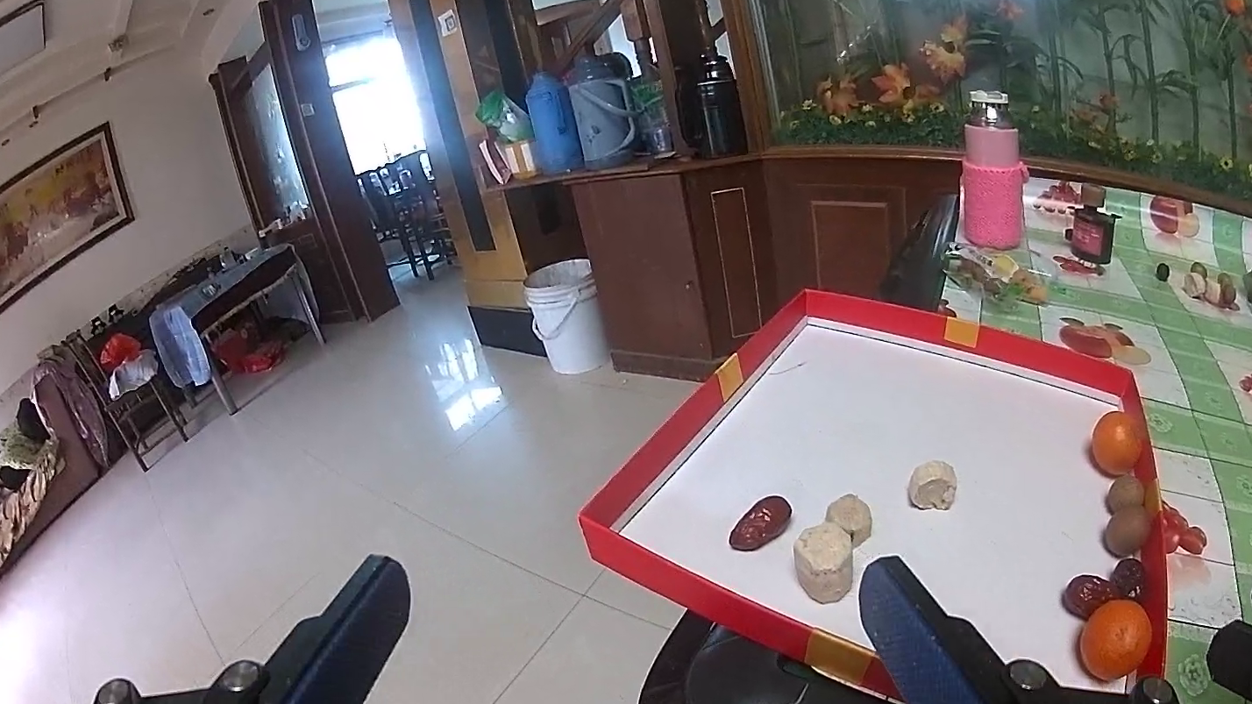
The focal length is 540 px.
From the lens, the white bucket is about 1.89 m away.
At its longest, the white bucket measures roughly 0.43 m.
The white bucket measures 0.26 m across.
Measured from the camera, the closer of the pink-sleeved bottle and the red-rimmed white tray is the red-rimmed white tray.
